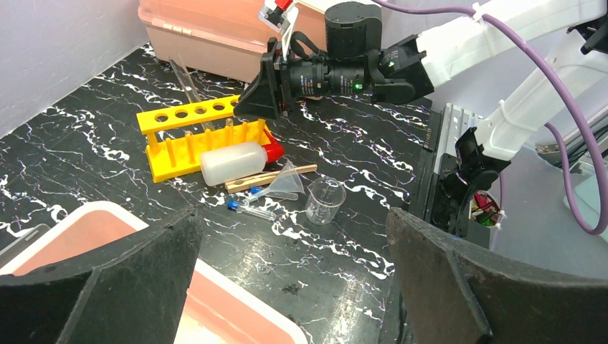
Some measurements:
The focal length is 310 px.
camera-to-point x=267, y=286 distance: 18.2 inches
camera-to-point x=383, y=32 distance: 29.6 inches
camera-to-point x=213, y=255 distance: 18.7 inches
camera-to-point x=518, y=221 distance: 24.6 inches
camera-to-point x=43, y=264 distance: 12.2 inches
